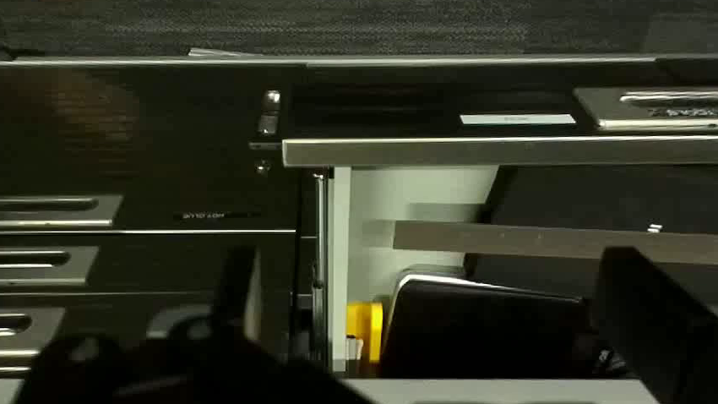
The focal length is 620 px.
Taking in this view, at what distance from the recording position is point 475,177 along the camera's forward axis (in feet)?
1.499

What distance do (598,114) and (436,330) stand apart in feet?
0.671

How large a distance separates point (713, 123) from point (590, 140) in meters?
0.085

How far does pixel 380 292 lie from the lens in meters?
0.510

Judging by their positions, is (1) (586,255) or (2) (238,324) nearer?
(2) (238,324)

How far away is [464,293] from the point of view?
0.495 m

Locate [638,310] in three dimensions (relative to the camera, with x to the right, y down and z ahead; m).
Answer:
(0.063, 0.025, 0.144)

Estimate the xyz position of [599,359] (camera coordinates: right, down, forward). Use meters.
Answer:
(0.200, 0.132, 0.524)

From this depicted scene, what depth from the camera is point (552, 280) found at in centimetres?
49.2

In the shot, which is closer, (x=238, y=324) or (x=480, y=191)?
(x=238, y=324)

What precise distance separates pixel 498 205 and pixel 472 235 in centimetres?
2.9

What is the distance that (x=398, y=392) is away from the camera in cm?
47.9

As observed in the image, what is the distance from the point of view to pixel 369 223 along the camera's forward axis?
1.558 feet

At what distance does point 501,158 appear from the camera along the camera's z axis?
0.406 meters

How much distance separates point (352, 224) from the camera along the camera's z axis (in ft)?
1.559

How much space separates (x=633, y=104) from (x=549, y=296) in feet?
0.511

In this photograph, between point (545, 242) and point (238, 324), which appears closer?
point (238, 324)
